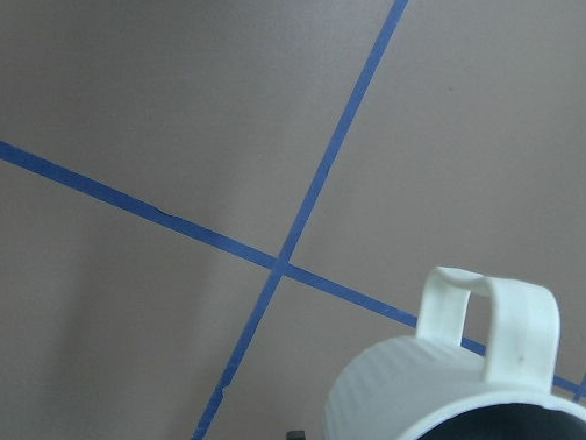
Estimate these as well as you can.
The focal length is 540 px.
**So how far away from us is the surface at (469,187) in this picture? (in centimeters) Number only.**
46.5

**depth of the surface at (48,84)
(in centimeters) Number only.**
32.7

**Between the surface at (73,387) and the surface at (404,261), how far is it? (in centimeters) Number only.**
26.8

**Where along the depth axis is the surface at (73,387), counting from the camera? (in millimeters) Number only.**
367

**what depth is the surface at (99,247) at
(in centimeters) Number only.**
35.6

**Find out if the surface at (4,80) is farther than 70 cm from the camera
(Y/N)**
N.

